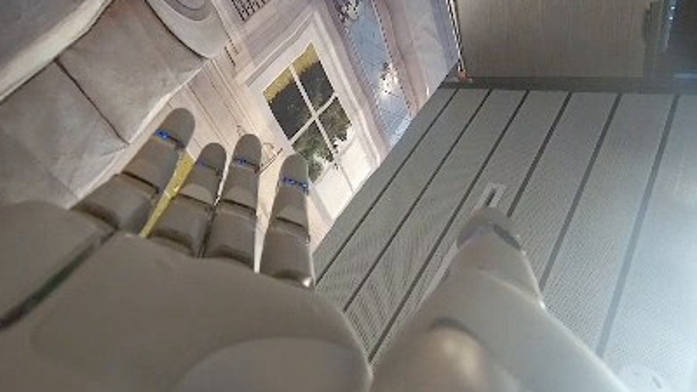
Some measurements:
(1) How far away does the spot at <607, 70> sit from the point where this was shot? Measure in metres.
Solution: roughly 1.971 m
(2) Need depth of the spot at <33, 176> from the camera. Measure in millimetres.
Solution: roughly 450 mm
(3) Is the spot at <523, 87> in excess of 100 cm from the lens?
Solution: yes
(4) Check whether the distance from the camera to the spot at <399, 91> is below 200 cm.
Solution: yes
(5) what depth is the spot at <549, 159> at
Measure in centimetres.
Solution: roughly 187.0 cm
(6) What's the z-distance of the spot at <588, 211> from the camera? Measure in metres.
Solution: roughly 1.656 m
